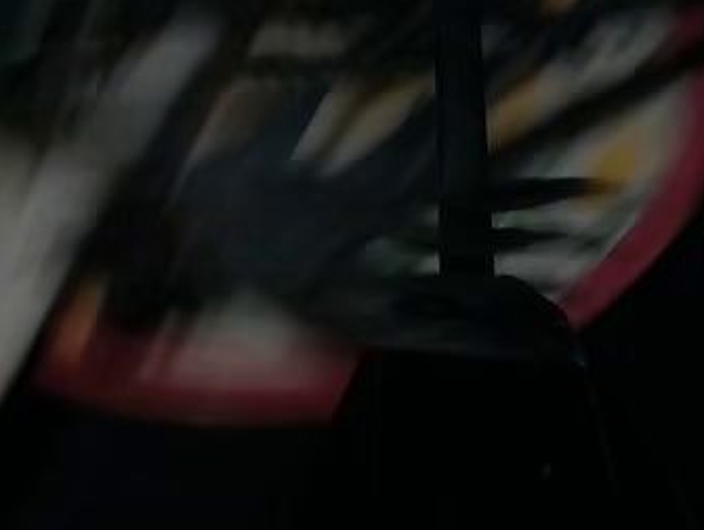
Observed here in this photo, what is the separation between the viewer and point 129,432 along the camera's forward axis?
0.166 metres

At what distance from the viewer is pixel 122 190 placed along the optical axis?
169mm

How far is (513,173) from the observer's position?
19.7cm

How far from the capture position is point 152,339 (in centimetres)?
16.3

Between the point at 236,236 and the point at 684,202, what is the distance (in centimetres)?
10.3

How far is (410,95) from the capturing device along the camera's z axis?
7.30 inches

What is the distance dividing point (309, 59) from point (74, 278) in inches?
2.73

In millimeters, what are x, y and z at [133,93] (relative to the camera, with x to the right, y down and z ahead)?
(-49, -38, 189)

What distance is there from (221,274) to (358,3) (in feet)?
0.263

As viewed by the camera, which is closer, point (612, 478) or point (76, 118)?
point (612, 478)

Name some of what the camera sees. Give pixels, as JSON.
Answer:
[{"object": "thin black utensil", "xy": [450, 7]}]

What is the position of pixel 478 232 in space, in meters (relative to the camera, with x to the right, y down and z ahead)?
(0.018, -0.005, 0.122)

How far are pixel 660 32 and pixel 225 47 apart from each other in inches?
4.70

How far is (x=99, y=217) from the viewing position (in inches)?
6.59

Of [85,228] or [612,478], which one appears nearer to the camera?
[612,478]

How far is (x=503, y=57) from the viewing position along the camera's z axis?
21.6 centimetres

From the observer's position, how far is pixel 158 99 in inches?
7.43
